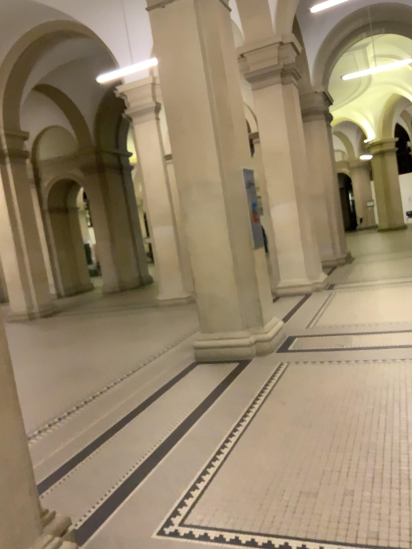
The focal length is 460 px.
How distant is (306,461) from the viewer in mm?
2727

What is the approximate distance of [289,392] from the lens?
151 inches

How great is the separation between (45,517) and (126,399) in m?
2.31

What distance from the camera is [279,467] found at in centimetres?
270

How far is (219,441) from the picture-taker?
10.3 ft

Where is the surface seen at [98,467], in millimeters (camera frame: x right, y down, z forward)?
(-701, 1313, 3039)

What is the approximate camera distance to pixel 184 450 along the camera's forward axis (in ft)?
10.2

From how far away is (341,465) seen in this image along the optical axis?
2.62 metres

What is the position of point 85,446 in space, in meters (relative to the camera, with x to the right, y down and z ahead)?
(-0.88, 1.31, 3.41)

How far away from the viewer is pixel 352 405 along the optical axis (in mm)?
3400

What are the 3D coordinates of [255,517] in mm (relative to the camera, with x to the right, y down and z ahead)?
(248, 1223, 2268)

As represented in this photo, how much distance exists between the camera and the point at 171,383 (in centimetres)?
463

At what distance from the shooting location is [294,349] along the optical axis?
498cm

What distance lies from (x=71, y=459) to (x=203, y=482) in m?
1.08

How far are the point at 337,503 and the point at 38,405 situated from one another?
3.21 m
